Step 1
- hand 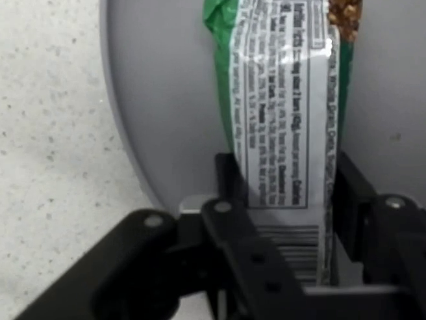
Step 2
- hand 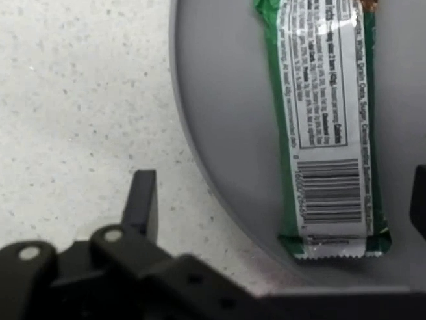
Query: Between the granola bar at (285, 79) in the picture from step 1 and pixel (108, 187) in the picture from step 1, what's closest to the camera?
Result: the granola bar at (285, 79) in the picture from step 1
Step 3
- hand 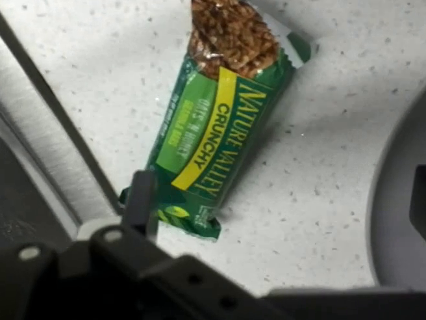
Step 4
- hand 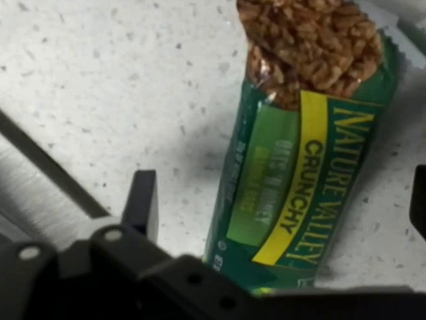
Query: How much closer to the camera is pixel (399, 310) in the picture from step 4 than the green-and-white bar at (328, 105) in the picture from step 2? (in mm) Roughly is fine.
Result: 101 mm
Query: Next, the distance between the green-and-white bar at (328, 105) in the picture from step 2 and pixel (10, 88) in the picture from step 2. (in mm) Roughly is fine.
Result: 155 mm
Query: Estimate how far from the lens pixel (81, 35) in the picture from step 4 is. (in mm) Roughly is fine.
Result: 154 mm
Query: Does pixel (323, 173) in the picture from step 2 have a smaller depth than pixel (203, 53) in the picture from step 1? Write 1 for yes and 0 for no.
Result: 0
